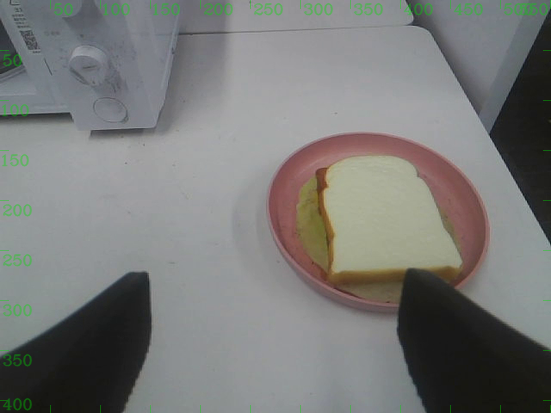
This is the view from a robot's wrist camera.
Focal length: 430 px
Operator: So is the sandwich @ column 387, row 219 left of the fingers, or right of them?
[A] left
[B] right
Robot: B
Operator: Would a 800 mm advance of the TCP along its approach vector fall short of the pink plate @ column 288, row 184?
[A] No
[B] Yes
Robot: A
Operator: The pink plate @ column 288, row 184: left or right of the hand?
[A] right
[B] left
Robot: A
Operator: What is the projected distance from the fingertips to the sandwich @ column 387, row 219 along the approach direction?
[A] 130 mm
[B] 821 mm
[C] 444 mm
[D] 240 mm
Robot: D
